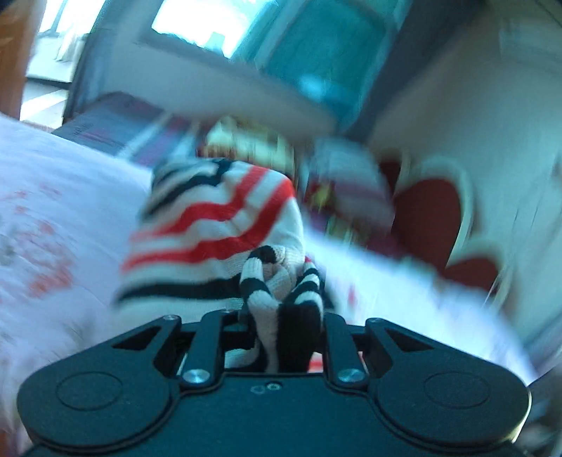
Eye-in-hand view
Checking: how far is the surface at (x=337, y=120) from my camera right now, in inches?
65.9

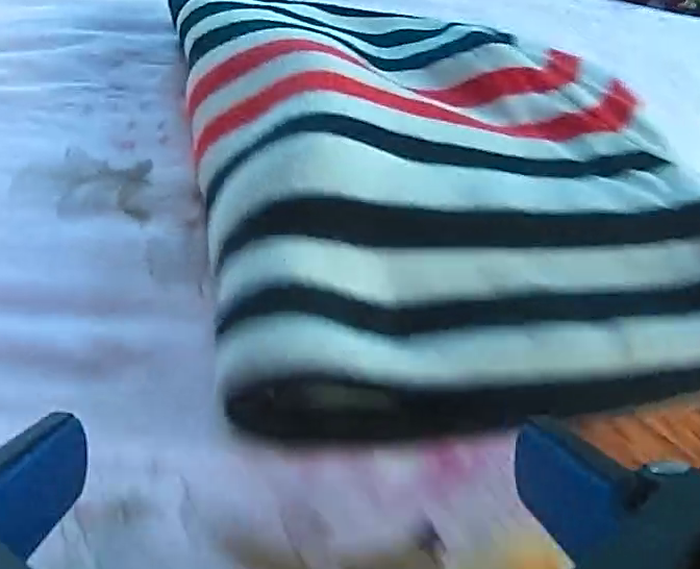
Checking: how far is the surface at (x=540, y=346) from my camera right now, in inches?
9.2

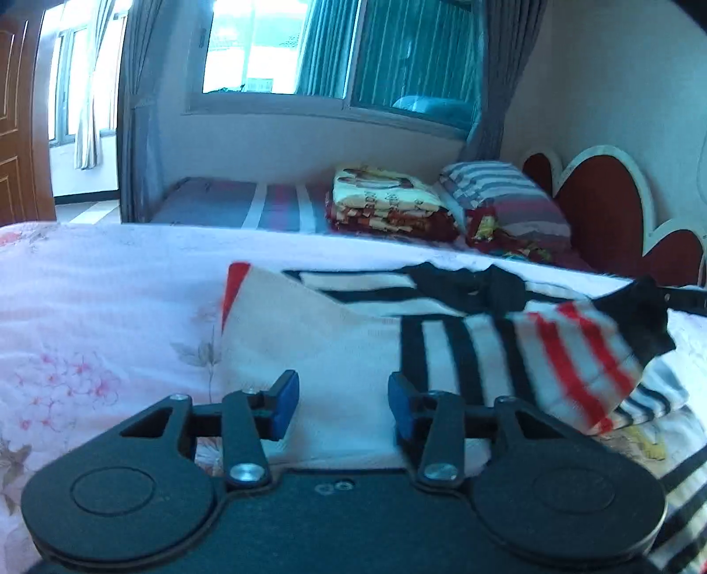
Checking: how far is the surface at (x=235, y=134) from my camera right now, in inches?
55.7

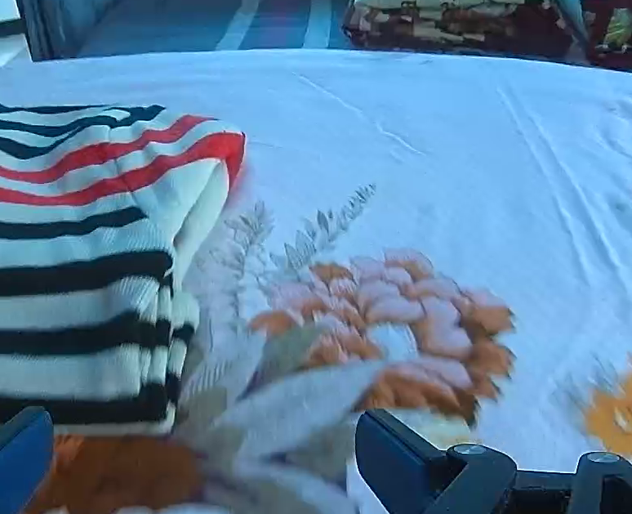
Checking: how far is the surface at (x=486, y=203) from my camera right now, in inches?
12.8

